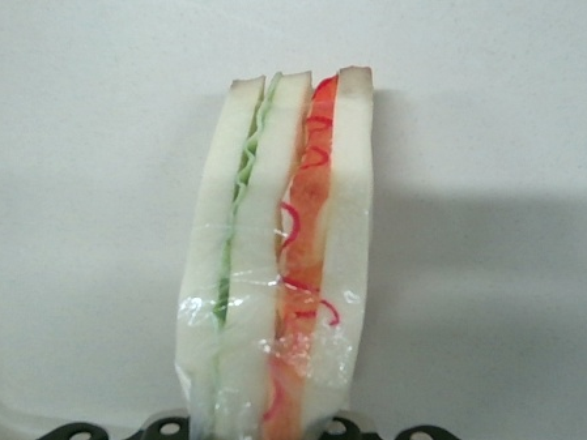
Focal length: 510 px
Question: How far away does the sandwich at 280,285 sit from the point where this was shot?
A. 11.5 cm
B. 4.8 cm
C. 7.4 cm
D. 17.8 cm
Answer: A. 11.5 cm

Question: Estimate how far from the lens point 263,370 is.
A. 6.0 cm
B. 10.8 cm
Answer: B. 10.8 cm

Question: What's the depth to point 118,247?
A. 10.5 cm
B. 22.0 cm
Answer: B. 22.0 cm

Question: From the camera, how far is point 475,38?
A. 18.1 cm
B. 36.8 cm
Answer: A. 18.1 cm

